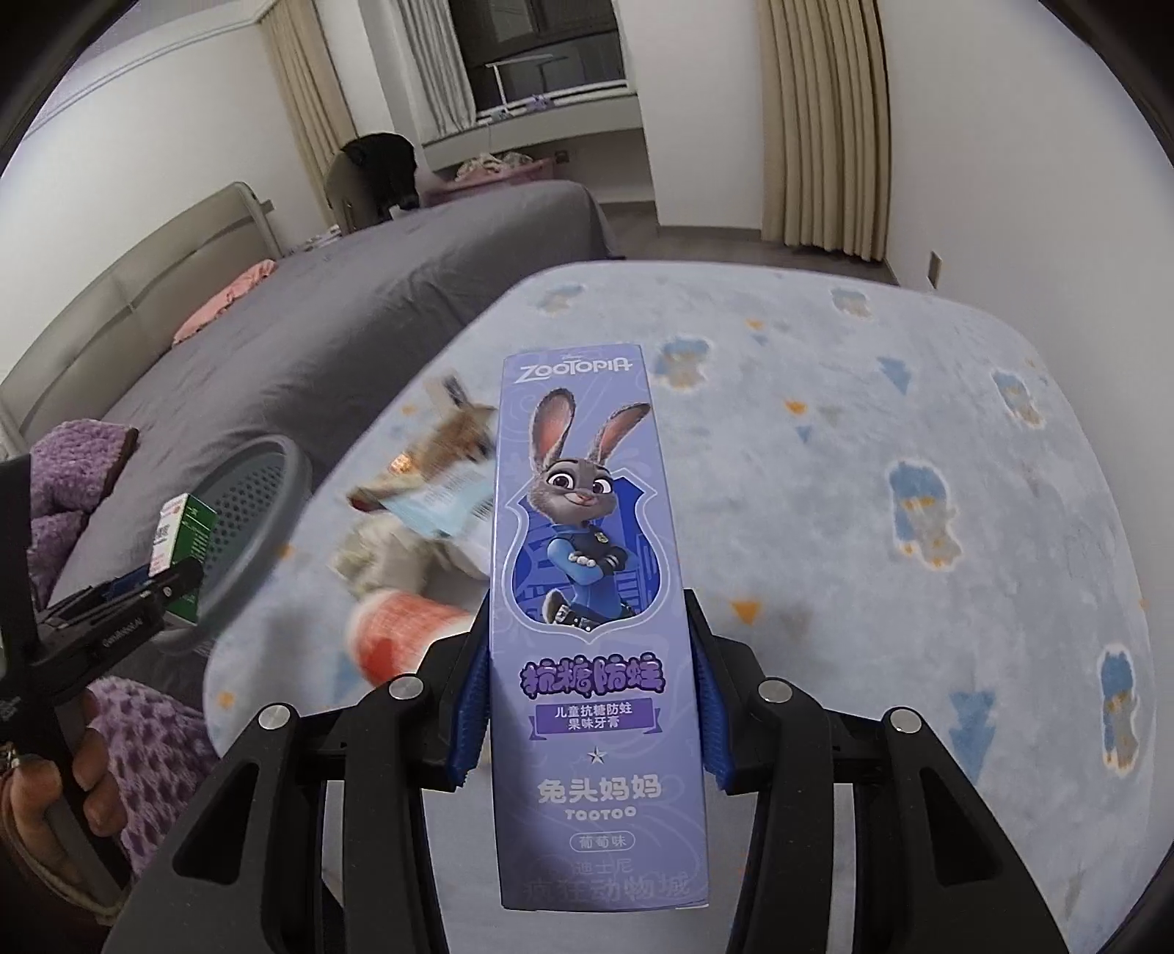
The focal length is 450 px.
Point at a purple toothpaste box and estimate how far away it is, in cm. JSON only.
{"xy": [596, 746], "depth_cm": 8.1}
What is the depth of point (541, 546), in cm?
10.3
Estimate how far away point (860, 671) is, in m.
0.183
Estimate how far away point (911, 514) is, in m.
0.233
